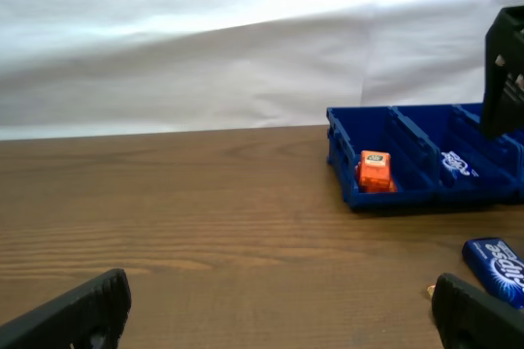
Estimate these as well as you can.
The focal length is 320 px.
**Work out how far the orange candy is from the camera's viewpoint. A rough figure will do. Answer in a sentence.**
The z-distance from the camera to the orange candy is 39cm.

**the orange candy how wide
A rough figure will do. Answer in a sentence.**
To grasp the orange candy, the gripper must open about 4cm.

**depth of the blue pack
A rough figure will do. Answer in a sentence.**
The camera is separated from the blue pack by 43cm.

